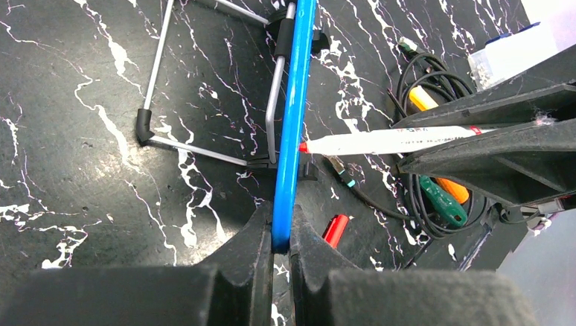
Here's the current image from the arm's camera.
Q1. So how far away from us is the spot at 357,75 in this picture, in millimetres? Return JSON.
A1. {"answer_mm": 395}

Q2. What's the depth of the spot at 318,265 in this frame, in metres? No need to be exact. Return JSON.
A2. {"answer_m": 0.07}

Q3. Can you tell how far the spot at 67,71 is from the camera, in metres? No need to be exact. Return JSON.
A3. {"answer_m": 0.25}

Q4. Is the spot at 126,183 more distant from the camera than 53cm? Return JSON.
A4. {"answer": false}

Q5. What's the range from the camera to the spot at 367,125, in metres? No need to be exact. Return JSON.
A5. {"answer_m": 0.39}

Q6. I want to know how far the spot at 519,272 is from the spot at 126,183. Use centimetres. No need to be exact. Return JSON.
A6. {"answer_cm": 58}

